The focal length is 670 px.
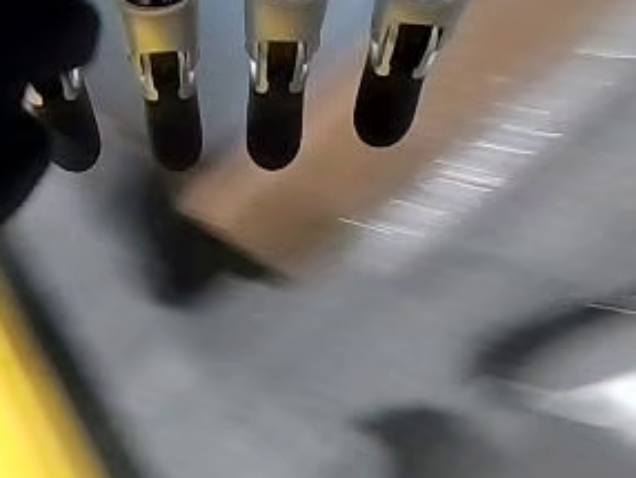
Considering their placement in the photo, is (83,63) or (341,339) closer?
(83,63)

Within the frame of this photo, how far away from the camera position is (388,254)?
1.959ft

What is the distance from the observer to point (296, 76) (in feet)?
0.526

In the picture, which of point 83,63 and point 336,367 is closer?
point 83,63

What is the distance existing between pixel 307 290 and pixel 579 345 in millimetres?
221

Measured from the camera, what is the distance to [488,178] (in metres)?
0.588

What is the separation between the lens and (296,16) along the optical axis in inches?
5.60

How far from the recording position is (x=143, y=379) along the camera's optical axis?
0.635 meters

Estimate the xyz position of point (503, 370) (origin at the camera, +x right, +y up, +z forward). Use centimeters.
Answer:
(14.1, -10.2, 54.0)

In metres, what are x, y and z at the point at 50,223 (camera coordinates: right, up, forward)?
(-0.307, 0.018, 0.735)

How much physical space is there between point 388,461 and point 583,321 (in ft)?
0.605

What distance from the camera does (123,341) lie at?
0.655m

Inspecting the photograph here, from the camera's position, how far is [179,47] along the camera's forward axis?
0.459 ft

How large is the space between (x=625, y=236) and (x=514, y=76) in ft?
0.521

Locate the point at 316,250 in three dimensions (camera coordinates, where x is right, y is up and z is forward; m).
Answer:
(-0.003, -0.011, 0.614)

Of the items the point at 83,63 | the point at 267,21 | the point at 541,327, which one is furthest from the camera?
the point at 541,327

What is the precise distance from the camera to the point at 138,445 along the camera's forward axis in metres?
0.617

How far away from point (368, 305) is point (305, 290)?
0.194 feet

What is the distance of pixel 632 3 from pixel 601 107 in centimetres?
9.2

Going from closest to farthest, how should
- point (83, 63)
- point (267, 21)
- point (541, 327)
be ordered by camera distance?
1. point (83, 63)
2. point (267, 21)
3. point (541, 327)

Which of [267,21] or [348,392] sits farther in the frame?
[348,392]

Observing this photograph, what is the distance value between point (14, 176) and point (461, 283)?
0.530m

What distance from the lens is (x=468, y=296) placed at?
0.566 meters
